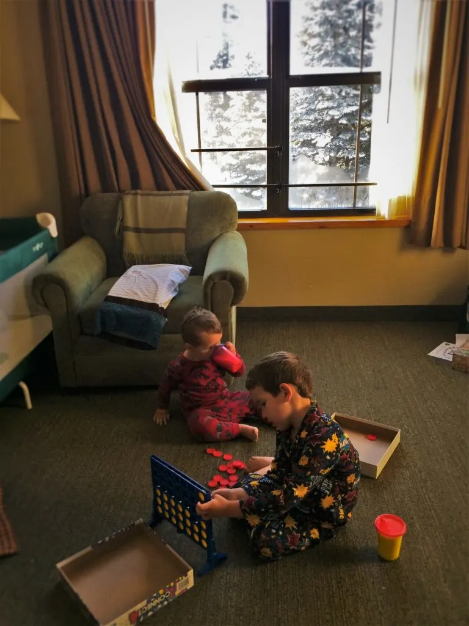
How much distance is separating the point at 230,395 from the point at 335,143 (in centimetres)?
178

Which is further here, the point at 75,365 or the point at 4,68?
the point at 4,68

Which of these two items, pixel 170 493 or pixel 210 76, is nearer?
pixel 170 493

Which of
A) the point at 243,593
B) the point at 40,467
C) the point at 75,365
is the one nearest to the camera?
the point at 243,593

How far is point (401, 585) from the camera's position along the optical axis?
152 centimetres

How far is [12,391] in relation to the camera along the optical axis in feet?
8.39

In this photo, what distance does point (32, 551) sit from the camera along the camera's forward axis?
1686 millimetres

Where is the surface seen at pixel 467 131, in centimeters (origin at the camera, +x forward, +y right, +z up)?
(291, 128, 100)

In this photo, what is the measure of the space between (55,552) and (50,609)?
206 mm

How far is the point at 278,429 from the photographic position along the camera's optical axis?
152 cm

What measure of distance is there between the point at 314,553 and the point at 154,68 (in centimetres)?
264

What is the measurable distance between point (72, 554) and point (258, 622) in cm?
62

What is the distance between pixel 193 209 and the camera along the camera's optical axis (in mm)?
2977

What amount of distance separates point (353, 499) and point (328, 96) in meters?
2.43

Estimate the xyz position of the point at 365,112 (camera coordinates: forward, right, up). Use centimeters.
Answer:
(317, 78, 120)

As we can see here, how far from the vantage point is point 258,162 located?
3.32m

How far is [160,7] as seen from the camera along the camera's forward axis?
294 cm

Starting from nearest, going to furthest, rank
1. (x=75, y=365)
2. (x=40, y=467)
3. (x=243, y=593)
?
(x=243, y=593)
(x=40, y=467)
(x=75, y=365)

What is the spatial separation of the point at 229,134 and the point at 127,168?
26.3 inches

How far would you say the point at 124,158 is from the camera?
10.2ft

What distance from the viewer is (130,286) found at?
2.56m

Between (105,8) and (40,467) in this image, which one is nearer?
(40,467)

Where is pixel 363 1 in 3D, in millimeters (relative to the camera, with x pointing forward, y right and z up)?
(2975, 719, 1739)
